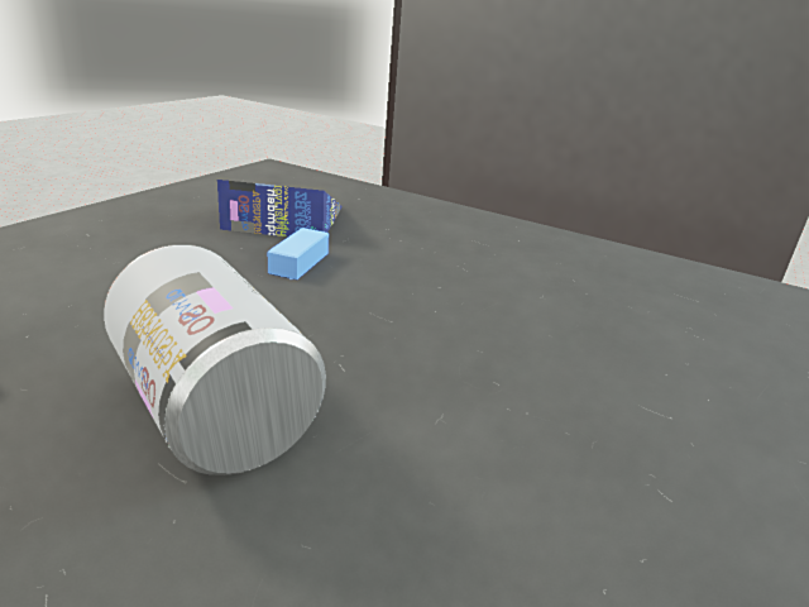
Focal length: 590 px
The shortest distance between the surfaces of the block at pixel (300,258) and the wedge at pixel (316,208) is 2.5 cm.
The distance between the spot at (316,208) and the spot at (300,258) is 8.4 cm.
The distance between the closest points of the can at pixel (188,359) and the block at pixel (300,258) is 10.4 cm.
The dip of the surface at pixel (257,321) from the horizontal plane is 11 deg.
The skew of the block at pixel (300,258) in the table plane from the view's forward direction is 15 deg.
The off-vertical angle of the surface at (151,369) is 23 deg.
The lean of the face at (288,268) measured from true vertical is 0 deg.
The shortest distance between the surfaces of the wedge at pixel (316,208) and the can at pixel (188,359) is 19.0 cm.
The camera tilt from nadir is 63 deg.
